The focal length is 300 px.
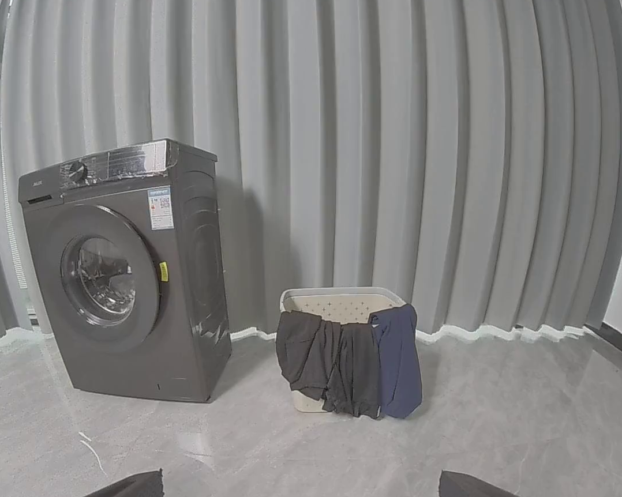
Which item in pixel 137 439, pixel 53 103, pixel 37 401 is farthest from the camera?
pixel 53 103

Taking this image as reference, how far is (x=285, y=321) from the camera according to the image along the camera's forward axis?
80.5 centimetres

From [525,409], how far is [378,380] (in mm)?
621

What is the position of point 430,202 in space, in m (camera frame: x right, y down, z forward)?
(0.539, -0.223, 1.357)

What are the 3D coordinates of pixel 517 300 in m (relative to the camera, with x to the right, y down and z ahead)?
(1.076, 0.219, 1.381)

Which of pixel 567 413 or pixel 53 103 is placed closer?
pixel 567 413

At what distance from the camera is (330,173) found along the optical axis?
51.57 inches

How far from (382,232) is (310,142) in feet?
1.644

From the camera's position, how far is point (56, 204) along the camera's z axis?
30.33 inches

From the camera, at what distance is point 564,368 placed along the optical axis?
1.111 m

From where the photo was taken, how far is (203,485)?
57.6cm

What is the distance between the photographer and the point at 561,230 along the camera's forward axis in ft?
4.279

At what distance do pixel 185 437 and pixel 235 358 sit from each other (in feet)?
1.602

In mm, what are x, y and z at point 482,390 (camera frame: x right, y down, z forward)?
(673, 512, 983)

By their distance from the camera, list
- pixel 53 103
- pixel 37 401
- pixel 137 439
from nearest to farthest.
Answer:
pixel 137 439 < pixel 37 401 < pixel 53 103

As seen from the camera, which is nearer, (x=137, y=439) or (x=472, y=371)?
(x=137, y=439)

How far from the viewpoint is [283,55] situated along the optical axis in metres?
1.255

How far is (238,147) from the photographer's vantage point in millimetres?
1316

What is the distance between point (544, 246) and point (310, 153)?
1.243 m

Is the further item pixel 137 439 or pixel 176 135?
pixel 176 135

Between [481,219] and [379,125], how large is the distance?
0.633m

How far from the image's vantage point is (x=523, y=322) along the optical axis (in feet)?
4.730

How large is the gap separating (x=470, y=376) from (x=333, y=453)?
707mm
